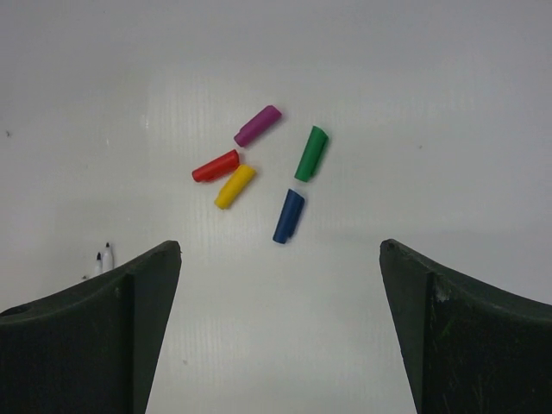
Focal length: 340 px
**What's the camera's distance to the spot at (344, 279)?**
25.4 cm

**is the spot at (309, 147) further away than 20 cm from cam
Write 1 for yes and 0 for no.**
1

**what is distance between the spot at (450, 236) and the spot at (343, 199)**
7.9 cm

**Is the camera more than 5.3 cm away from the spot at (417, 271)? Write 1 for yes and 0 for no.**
1

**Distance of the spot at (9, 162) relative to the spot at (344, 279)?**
34.6 cm

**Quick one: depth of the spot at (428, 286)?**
10.1 cm

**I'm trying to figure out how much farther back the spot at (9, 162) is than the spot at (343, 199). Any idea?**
8.0 cm

